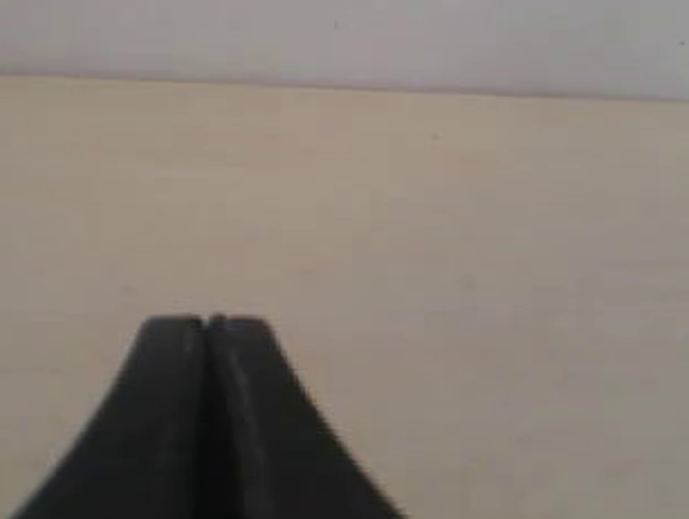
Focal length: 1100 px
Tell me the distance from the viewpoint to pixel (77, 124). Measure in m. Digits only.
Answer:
0.617
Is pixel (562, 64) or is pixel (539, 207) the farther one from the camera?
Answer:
pixel (562, 64)
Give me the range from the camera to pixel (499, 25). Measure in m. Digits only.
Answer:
0.727
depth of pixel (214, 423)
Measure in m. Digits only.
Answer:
0.098
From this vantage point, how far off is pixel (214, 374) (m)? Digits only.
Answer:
0.102
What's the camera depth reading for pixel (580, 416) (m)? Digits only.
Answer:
0.479
